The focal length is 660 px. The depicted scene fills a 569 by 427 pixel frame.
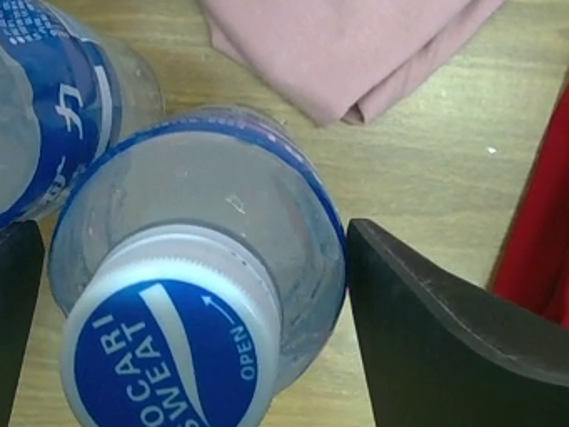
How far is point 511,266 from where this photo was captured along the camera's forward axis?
0.296 m

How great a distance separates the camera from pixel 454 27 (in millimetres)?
274

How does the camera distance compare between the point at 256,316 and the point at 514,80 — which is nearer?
the point at 256,316

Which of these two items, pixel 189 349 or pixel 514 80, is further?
pixel 514 80

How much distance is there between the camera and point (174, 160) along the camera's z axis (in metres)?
0.122

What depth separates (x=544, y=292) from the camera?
29.1cm

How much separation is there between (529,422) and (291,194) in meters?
0.067

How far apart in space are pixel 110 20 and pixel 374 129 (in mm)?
125

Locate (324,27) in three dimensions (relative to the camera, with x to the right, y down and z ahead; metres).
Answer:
(0.016, -0.076, 0.264)

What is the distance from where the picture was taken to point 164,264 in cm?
8.5

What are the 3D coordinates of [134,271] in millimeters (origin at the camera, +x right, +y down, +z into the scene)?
(-20, 7, 85)

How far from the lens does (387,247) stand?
127mm

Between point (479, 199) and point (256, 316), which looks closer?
point (256, 316)

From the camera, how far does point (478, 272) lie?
302mm

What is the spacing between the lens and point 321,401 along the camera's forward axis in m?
0.310

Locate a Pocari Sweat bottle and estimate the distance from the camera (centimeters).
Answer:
(179,362), 8.6 centimeters

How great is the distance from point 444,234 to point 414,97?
0.062m
